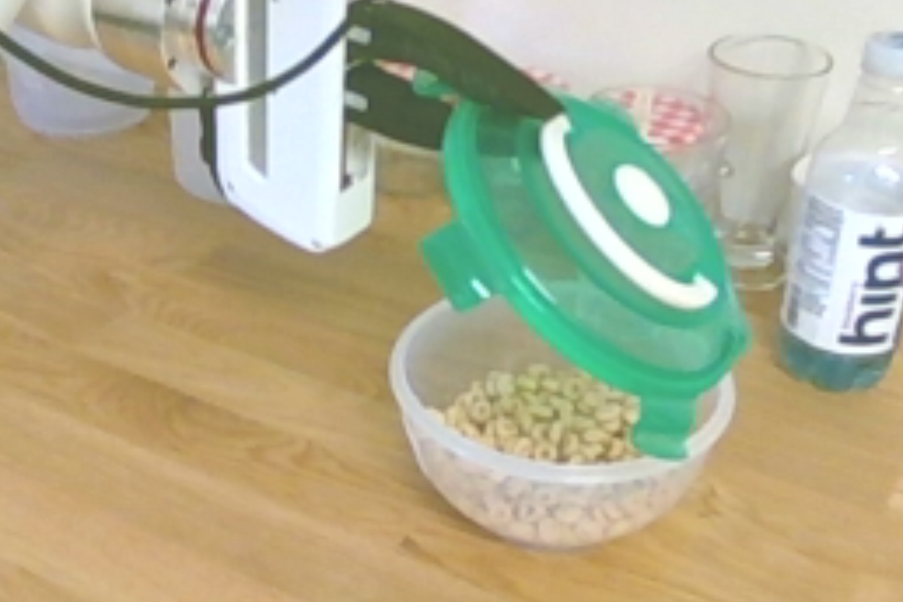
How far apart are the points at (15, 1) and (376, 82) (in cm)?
16.4
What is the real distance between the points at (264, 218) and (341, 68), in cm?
9.8
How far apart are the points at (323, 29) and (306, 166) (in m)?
0.070
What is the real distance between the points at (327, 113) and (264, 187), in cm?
6.3
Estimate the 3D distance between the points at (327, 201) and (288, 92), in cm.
5.4
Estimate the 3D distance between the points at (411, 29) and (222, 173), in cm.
13.8
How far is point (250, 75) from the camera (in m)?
0.625
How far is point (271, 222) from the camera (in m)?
0.654
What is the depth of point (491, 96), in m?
0.550
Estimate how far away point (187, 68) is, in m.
0.627
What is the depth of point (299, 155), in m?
0.623
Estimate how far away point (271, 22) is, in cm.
59.9
